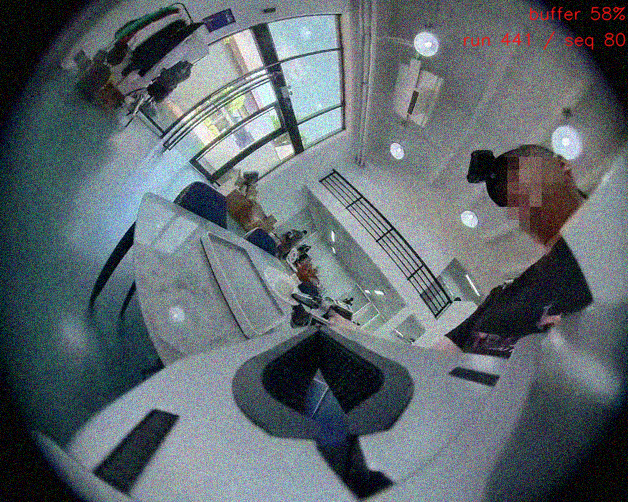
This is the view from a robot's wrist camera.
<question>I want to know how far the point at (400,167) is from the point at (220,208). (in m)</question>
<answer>6.20 m.</answer>
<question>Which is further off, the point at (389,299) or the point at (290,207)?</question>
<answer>The point at (290,207).</answer>
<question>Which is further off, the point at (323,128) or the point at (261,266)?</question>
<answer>The point at (323,128).</answer>
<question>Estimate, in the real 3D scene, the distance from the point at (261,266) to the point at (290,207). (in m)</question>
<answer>5.08 m.</answer>
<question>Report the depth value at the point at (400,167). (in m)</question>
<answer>4.68 m.</answer>
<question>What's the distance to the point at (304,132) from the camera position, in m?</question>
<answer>3.59 m.</answer>
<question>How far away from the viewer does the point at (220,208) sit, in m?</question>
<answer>0.68 m.</answer>
